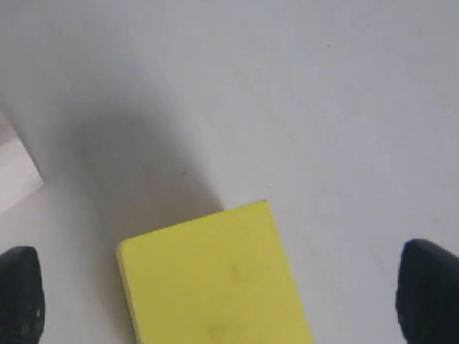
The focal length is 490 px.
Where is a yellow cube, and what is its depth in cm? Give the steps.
Location: (217, 310)
Opposite edges: (134, 328), (293, 280)
Apparent size = √((293 − 134)² + (328 − 280)²) = 166 px
Actual size ≈ 6.1 cm
Distance = focal length × actual size ÷ apparent size = 490 × 6.1 ÷ 166 = 18.0 cm
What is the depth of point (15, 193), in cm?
21.5
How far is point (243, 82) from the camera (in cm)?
27.4
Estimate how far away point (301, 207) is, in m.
0.26
